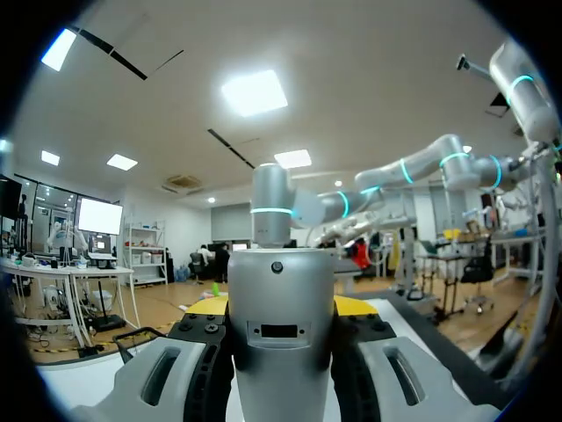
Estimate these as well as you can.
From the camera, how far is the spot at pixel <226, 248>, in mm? 5526
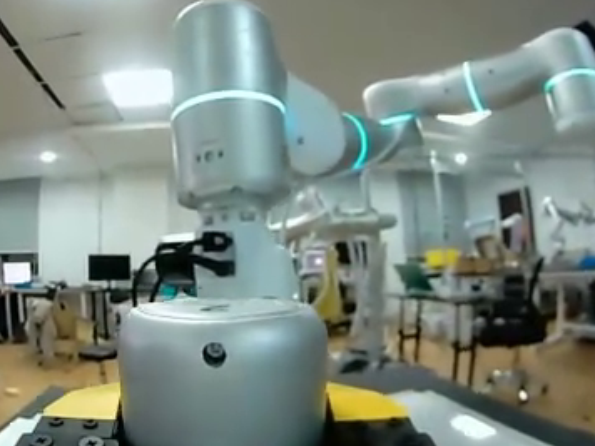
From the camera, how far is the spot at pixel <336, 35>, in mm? 2478
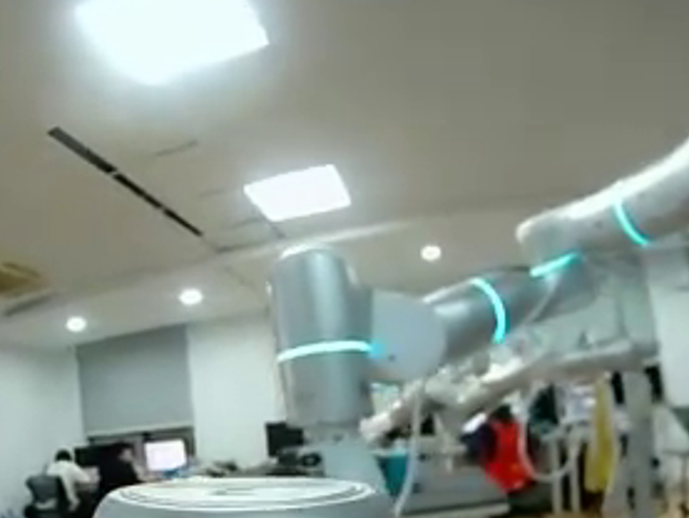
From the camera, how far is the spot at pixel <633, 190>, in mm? 667
